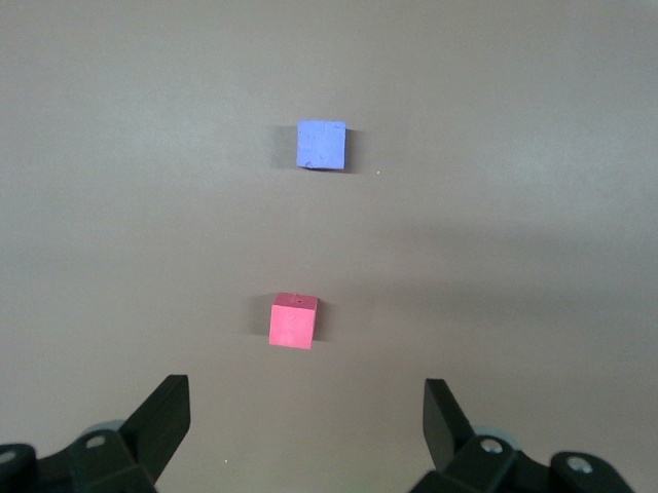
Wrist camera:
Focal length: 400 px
If the gripper moved right, as seen from its wrist camera, would that carry it toward the pinkish-red cube seen at (294,320)?
No
In a top-to-bottom list of what's in the photo, would the pinkish-red cube seen at (294,320) be placed ahead of the purple-blue cube seen at (321,144)?
No
